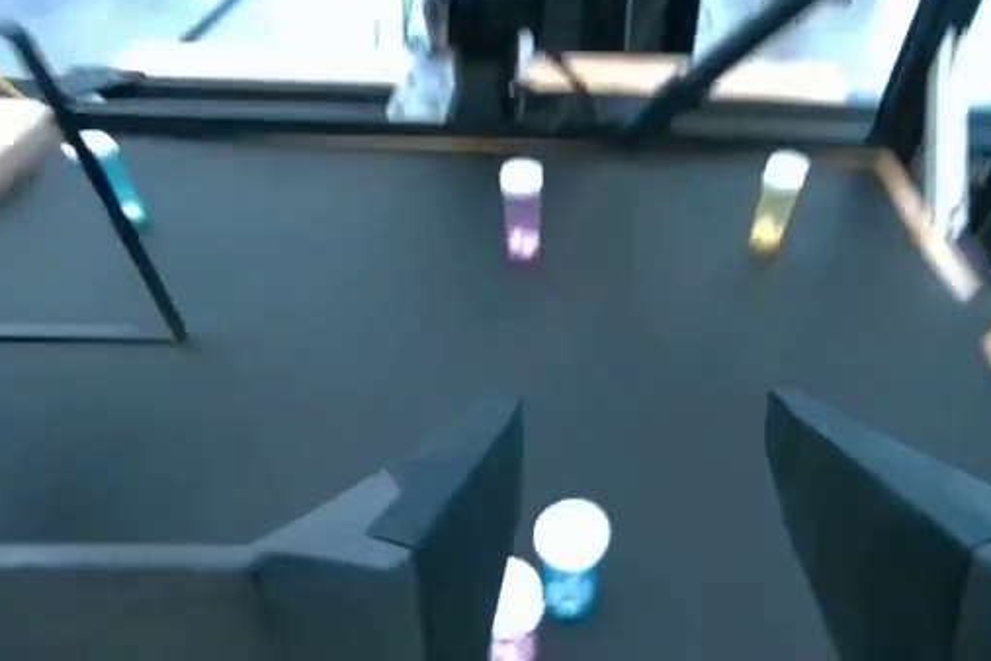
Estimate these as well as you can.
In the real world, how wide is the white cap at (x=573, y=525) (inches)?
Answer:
1.2
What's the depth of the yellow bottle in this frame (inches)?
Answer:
17.1
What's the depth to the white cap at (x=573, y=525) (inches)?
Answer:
9.6
